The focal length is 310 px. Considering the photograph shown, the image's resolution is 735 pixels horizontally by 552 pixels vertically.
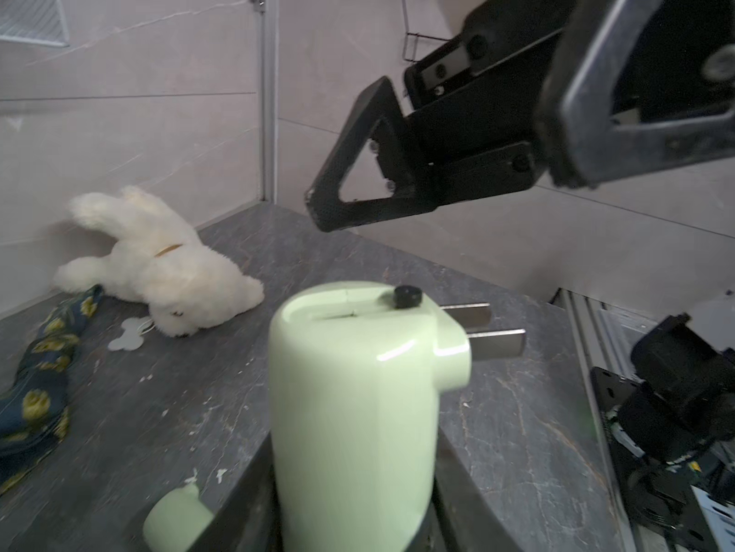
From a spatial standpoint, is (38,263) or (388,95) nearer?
(388,95)

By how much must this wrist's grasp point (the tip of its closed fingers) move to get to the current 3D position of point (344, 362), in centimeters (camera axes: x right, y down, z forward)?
(-0.1, -3.1, -3.8)

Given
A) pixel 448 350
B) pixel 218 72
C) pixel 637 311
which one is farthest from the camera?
pixel 637 311

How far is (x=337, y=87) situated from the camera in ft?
2.207

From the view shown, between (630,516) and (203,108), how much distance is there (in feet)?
2.756

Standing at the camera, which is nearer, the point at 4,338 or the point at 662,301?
the point at 4,338

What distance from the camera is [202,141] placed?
608 mm

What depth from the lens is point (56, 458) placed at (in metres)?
0.271

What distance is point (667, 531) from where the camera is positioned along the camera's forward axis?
323mm

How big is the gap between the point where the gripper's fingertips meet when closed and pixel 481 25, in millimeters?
135

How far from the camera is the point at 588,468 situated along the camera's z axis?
36.5 centimetres

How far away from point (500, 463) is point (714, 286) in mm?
573

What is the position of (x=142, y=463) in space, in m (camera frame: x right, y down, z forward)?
(-0.207, 0.160, 0.281)

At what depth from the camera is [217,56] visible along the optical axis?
0.580 meters

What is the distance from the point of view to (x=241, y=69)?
644 millimetres

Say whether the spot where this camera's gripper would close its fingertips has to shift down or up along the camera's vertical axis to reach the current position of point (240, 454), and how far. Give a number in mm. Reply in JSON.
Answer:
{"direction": "down", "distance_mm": 116}

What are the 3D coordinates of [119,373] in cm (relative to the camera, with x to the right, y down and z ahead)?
(-28.3, 10.3, 34.4)

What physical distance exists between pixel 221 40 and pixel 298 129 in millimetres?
228

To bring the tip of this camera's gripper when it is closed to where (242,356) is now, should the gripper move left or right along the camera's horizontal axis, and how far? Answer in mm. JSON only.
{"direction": "left", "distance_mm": 157}

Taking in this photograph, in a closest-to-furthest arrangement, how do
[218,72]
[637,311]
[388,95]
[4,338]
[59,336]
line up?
[388,95] < [59,336] < [4,338] < [218,72] < [637,311]

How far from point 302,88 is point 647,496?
33.46 inches

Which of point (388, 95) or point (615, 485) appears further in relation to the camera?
point (615, 485)

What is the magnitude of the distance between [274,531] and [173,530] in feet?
0.743

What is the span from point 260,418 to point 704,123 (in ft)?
1.217

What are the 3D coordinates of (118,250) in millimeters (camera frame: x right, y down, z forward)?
(-307, -29, 365)

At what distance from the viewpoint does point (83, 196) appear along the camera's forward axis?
37.6cm

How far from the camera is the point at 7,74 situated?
33.3cm
